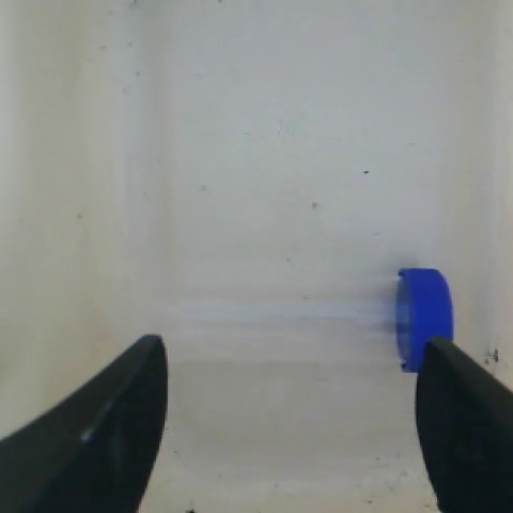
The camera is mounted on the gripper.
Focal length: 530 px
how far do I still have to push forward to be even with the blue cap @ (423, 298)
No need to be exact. 5 cm
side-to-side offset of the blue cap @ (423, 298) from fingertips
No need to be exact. right by 4 cm
